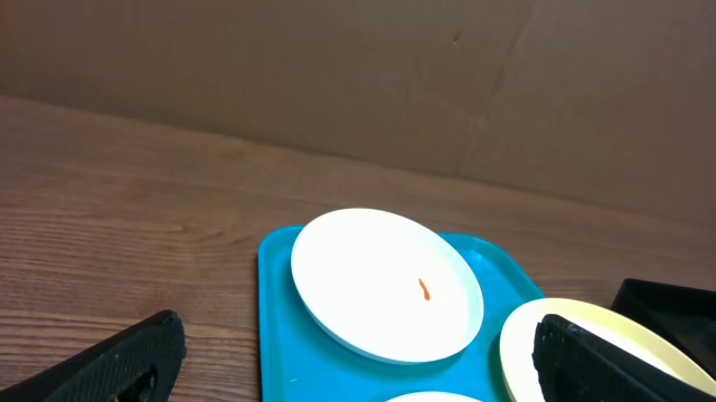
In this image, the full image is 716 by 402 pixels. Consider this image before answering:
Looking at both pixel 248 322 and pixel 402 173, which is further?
pixel 402 173

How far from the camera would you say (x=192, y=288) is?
0.31m

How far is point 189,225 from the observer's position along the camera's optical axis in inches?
14.81

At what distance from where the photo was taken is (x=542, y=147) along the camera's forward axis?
0.67 m

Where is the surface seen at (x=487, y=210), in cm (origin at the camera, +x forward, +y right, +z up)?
(58.7, 20.7, -1.3)

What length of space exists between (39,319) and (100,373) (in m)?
0.26

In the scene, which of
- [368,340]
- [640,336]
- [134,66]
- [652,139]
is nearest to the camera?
[368,340]

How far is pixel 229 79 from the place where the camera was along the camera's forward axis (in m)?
0.54

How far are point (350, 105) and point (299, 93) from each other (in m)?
0.08

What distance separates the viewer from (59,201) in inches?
14.04

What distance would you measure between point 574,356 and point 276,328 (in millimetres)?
249

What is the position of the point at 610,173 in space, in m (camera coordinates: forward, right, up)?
(0.716, 0.500, 0.057)

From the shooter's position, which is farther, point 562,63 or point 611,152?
point 611,152

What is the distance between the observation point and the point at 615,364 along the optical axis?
0.07 metres

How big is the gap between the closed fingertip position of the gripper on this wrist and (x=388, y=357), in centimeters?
19.8

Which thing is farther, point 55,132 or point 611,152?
point 611,152

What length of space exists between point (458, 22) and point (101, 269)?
533 mm

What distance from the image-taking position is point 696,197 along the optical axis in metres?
0.78

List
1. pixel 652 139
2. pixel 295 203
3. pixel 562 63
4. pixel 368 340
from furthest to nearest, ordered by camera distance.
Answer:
pixel 652 139
pixel 562 63
pixel 295 203
pixel 368 340

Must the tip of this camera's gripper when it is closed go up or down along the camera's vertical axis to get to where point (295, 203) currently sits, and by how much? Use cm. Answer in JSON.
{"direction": "up", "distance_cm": 3.2}

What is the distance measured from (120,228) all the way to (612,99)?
75.6cm

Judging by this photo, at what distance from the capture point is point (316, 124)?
23.30 inches

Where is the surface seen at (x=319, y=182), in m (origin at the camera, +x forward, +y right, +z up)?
(0.529, -0.057, 0.029)

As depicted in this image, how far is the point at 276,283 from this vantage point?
0.33 meters

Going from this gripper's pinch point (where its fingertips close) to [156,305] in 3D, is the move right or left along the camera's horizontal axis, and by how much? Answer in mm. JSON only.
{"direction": "left", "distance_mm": 158}

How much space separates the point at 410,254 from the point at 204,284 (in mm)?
205

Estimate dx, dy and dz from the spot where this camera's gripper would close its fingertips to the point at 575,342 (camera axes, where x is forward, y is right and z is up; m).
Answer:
(-0.017, 0.048, 0.003)
